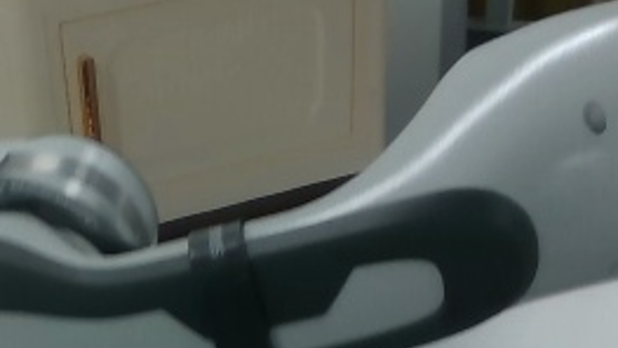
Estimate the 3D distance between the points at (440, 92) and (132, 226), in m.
0.141
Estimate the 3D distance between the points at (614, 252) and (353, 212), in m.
0.107
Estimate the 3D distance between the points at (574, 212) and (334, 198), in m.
0.089
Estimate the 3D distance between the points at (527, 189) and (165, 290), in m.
0.137
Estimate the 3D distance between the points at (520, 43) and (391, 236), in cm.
10.4
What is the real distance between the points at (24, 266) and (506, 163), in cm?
18.1
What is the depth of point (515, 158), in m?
0.525
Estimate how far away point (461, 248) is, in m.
0.520
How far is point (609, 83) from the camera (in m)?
0.529
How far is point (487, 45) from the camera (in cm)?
57.2
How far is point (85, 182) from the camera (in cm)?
61.1
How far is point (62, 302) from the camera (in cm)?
53.6
